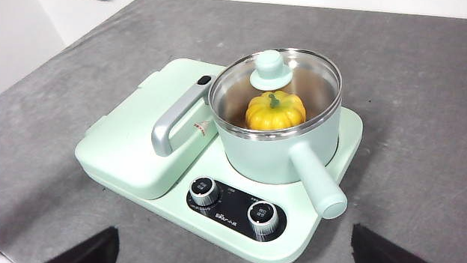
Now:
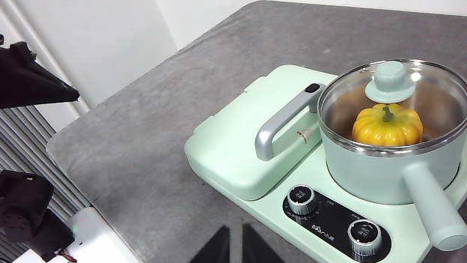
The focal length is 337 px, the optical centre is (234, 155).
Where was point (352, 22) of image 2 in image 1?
[241, 16]
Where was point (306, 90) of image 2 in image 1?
[198, 82]
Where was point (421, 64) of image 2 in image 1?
[296, 52]
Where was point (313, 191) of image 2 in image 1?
[214, 181]
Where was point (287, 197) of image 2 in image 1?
[189, 190]
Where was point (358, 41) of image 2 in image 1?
[248, 34]
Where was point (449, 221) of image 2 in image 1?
[329, 192]
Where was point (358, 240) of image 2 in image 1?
[258, 222]
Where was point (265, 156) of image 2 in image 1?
[163, 152]
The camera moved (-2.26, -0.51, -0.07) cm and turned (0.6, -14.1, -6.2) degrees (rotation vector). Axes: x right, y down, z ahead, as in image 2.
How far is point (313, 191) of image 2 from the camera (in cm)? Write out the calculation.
In image 1: (214, 181)
Lens distortion: small
Corrected for the turn = (214, 181) rotated by (-0.6, 14.1, 6.2) degrees = (295, 187)
Shift in x = 295 - 313 = -18 px
Pixels from centre = 295 - 234 = 61 px
Depth = (focal length · move right - pixels from centre · move ahead) / shift = (337 · (-2.26) - 61 · (-0.07)) / (-18) = (-761.62 - (-4.27)) / (-18) = -757.35 / (-18) = 42.1 cm
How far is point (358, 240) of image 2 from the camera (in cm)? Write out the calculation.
In image 1: (258, 222)
Lens distortion: small
Corrected for the turn = (258, 222) rotated by (-0.6, 14.1, 6.2) degrees = (336, 236)
Shift in x = 336 - 358 = -22 px
Pixels from centre = 336 - 234 = 102 px
Depth = (focal length · move right - pixels from centre · move ahead) / shift = (337 · (-2.26) - 102 · (-0.07)) / (-22) = (-761.62 - (-7.14)) / (-22) = -754.48 / (-22) = 34.3 cm
